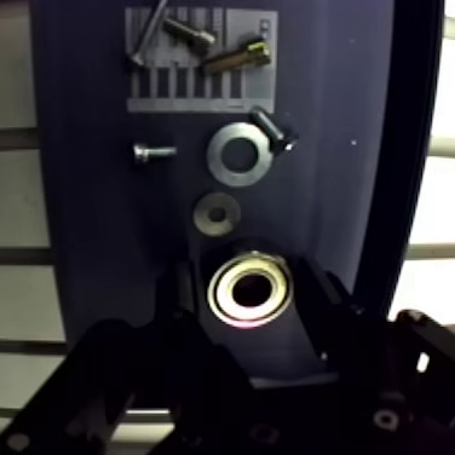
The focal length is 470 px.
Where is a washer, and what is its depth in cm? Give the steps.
Pixel: (240, 130)
Opposite edges: (216, 178), (262, 132)
Span in the image = √((262 − 216)² + (178 − 132)²) = 65 px
True span ≈ 2.3 cm
Distance = focal length × true span / span in the image = 470 × 2.3 / 65 = 16.6 cm
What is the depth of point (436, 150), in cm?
17.2
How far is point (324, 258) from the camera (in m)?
0.182
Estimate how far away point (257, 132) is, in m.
0.155
